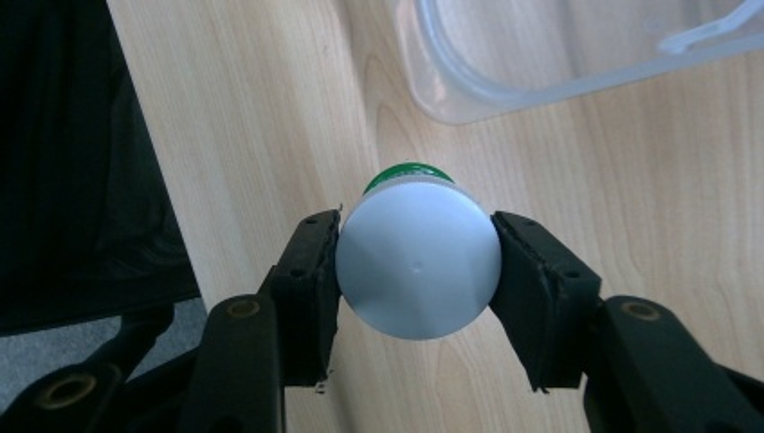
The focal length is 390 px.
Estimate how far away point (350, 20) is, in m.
0.220
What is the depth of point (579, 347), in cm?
7.2
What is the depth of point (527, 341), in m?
0.080
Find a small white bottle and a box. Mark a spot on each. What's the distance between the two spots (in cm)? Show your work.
Small white bottle: pixel (417, 269), depth: about 8.9 cm
Box: pixel (559, 55), depth: about 22.6 cm
Difference across the image: about 14.2 cm
Depth difference = 22.6 - 8.9 = 13.7 cm
Total distance = sqrt(difference across the image^2 + depth difference^2) = sqrt(14.2^2 + 13.7^2) = 19.7 cm
